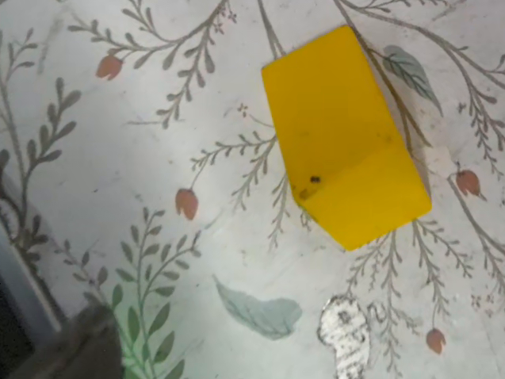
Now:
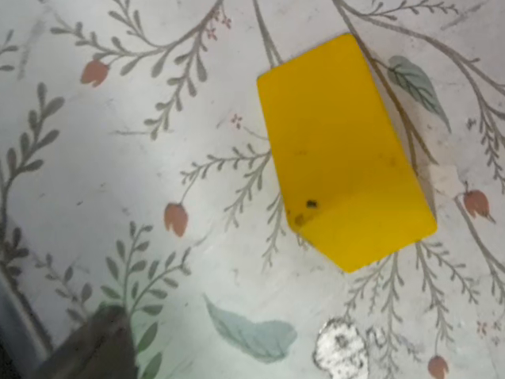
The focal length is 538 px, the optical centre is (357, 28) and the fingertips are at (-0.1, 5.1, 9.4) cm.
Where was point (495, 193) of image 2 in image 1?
[486, 173]
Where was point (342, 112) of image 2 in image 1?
[341, 99]
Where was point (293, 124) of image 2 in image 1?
[296, 111]
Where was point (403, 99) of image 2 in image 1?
[398, 86]
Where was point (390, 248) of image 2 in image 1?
[388, 227]
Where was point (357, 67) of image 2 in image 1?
[354, 57]
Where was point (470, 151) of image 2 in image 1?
[461, 133]
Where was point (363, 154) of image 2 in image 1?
[362, 136]
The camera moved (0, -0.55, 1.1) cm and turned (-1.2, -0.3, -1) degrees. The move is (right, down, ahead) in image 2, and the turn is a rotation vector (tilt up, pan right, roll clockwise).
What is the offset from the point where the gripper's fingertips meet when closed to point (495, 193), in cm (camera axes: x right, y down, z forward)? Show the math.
In image 1: (486, 173)
Lens distortion: small
Corrected for the turn = (486, 173) rotated by (1.2, 0.3, 1) degrees = (486, 163)
Parallax in y = 163 - 193 = -30 px
Pixels from centre = 163 - 28 = 135 px
Depth = (focal length · move down - pixels from centre · move ahead) / parallax = (538 · (-0.55) - 135 · 1.1) / (-30) = (-295.9 - 148.5) / (-30) = -444.4 / (-30) = 14.8 cm
Right of the camera ≈ 3.8 cm
Down from the camera ≈ 4.3 cm
From the fingertips = (right, down, depth) - fingertips = (3.8, 4.3, 14.8) - (-0.1, 5.1, 9.4) = (3.9, -0.8, 5.4) cm
Is that point where the fingertips would close? no
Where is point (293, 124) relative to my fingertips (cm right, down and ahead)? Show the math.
In image 1: (296, 111)
Lens distortion: small
Corrected for the turn = (296, 111) rotated by (1.2, 0.3, 1) degrees = (298, 98)
Parallax in y = 98 - 124 = -26 px
Pixels from centre = 98 - 28 = 70 px
Depth = (focal length · move down - pixels from centre · move ahead) / parallax = (538 · (-0.55) - 70 · 1.1) / (-26) = (-295.9 - 77) / (-26) = -372.9 / (-26) = 14.3 cm
Right of the camera ≈ -1.7 cm
Down from the camera ≈ 2.4 cm
From the fingertips = (right, down, depth) - fingertips = (-1.7, 2.4, 14.3) - (-0.1, 5.1, 9.4) = (-1.6, -2.7, 4.9) cm
Is that point where the fingertips would close? no
